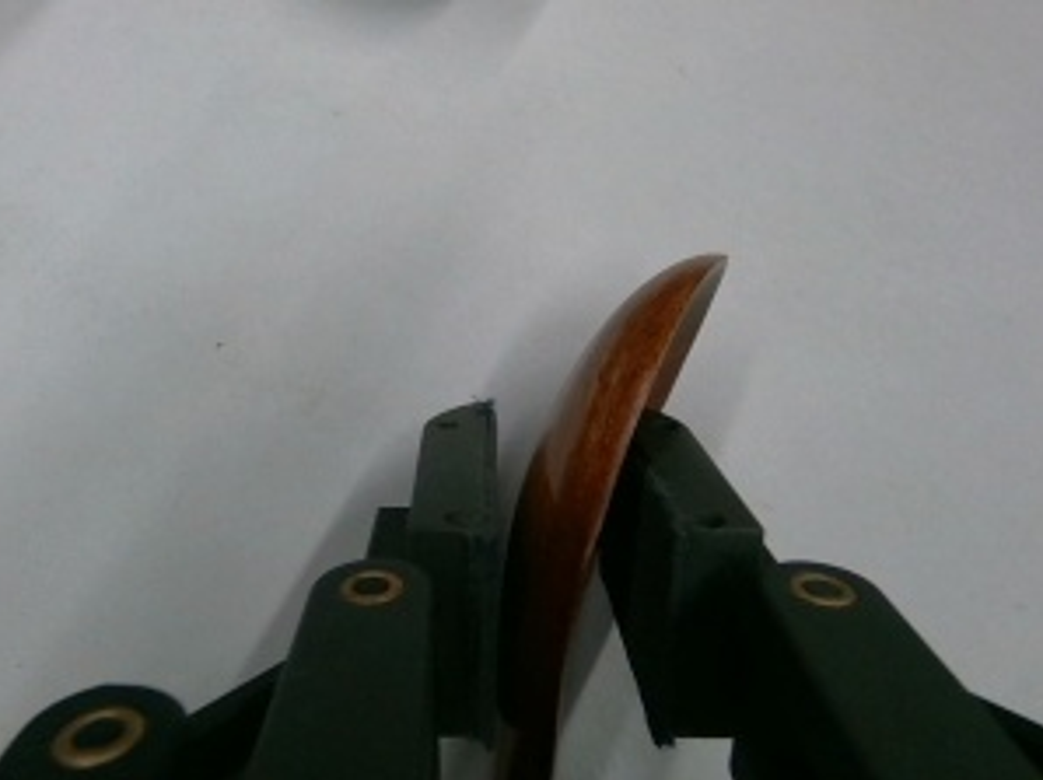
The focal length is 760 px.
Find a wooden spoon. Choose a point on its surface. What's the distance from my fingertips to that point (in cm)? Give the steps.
Where the fingertips would meet: pixel (548, 469), depth ~ 11.4 cm
Wooden spoon: pixel (628, 365), depth ~ 8.3 cm
Ahead = object depth - fingertip depth = 8.3 - 11.4 = -3.1 cm
Right of the fingertips ~ 0.6 cm
Down from the fingertips ~ -1.3 cm
Distance = sqrt(ahead**2 + right**2 + down**2) = sqrt((-3.1)**2 + 0.6**2 + (-1.3)**2) = 3.4 cm
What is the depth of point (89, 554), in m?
0.108
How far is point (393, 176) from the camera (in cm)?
13.6
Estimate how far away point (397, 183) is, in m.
0.136
